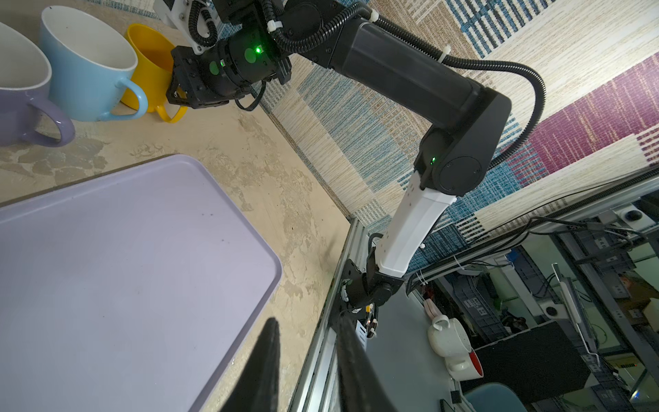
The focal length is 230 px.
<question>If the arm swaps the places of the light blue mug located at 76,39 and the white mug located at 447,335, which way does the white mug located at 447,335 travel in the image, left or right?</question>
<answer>left</answer>
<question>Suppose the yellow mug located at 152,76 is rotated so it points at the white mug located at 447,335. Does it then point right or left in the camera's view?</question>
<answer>right</answer>
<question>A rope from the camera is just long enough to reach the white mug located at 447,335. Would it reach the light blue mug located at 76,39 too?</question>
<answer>yes</answer>
